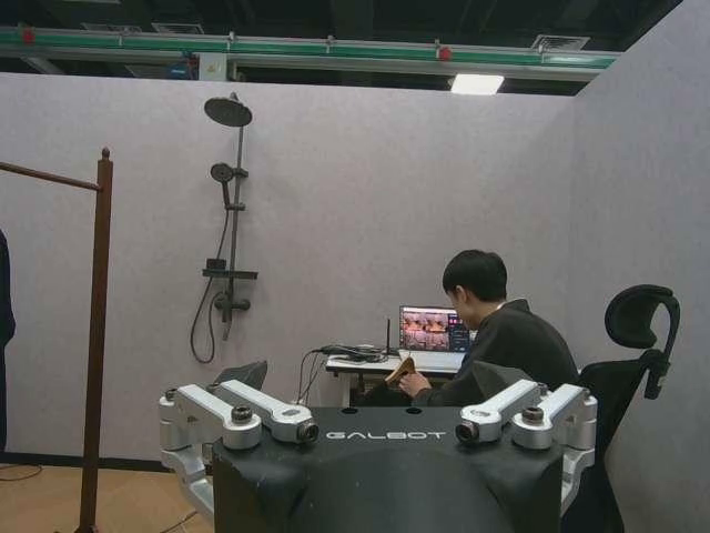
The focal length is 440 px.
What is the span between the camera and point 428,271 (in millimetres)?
2361

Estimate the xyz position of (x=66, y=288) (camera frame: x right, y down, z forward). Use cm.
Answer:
(-159.0, 10.3, 241.1)

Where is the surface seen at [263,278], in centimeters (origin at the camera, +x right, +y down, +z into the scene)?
(-47.6, 4.6, 238.3)

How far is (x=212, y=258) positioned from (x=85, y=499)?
116.6 cm

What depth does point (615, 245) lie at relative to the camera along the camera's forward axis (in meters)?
1.927

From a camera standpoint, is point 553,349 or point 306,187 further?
point 306,187

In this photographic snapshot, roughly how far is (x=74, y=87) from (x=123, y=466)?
7.035 feet

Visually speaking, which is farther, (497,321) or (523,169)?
(523,169)

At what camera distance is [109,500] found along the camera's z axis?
6.818 feet

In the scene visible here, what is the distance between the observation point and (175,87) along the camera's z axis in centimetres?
242.3

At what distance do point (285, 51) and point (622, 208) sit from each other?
3.400 m

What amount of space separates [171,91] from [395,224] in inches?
57.60

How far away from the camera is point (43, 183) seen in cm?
241.3

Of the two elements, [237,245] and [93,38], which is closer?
[237,245]

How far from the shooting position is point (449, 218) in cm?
236.6

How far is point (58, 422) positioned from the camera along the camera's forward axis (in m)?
2.389

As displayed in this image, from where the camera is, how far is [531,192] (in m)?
2.357

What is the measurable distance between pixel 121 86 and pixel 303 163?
3.611ft

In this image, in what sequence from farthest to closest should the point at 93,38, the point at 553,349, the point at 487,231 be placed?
the point at 93,38
the point at 487,231
the point at 553,349

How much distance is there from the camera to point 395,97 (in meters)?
2.322

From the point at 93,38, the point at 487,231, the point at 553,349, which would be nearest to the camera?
the point at 553,349

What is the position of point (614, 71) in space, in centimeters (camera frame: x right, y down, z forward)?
(121.8, -91.7, 199.5)

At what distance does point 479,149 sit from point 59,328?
2529 mm
